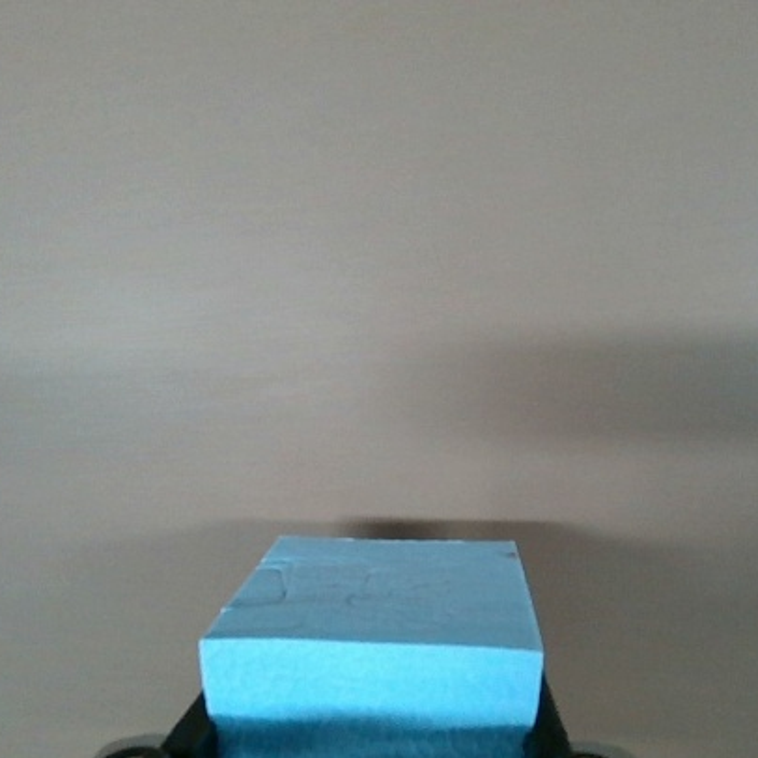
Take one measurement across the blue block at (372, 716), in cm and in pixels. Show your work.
Actual span: about 5.8 cm
Endpoints: (213, 716), (533, 716)
Apparent span = 533 - 213 = 320 px
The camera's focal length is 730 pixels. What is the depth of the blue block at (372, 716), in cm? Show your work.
Distance = focal length * actual span / apparent span = 730 * 5.8 / 320 = 13.2 cm
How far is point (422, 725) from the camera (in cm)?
13.0
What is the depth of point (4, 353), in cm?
20.6
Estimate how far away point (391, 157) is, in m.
0.190
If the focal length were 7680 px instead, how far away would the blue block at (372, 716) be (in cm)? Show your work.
Distance = focal length * actual span / apparent span = 7680 * 5.8 / 320 = 139.2 cm
